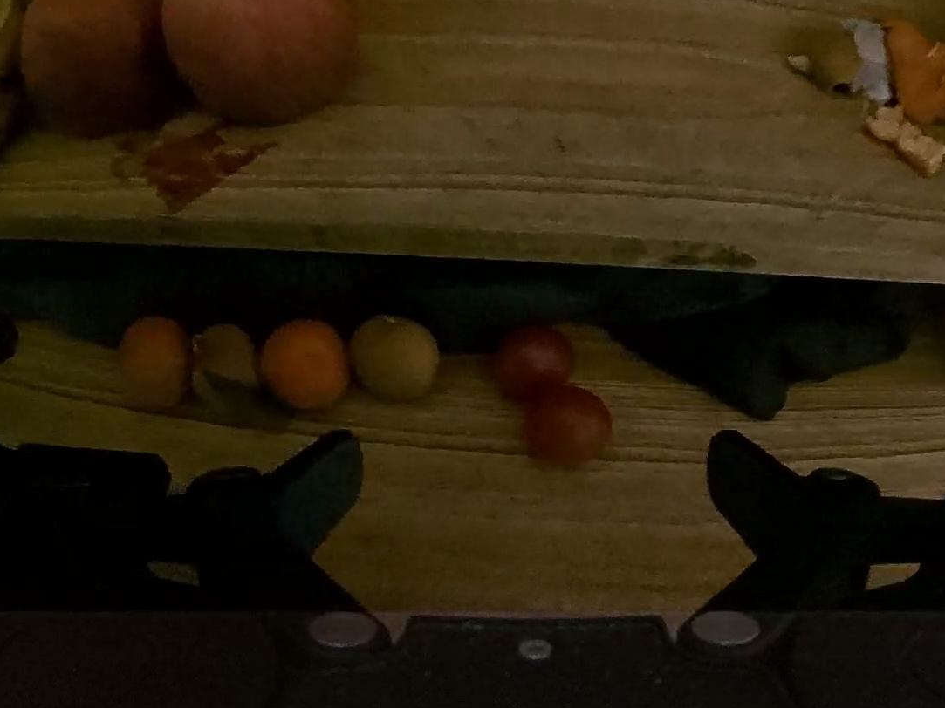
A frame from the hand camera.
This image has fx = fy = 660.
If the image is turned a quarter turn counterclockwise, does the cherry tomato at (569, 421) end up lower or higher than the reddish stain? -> Higher.
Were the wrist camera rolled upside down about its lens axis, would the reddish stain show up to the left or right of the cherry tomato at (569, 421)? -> Right.
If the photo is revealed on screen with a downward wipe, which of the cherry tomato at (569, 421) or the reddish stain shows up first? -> The reddish stain.
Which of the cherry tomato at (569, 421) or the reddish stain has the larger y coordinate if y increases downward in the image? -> The cherry tomato.
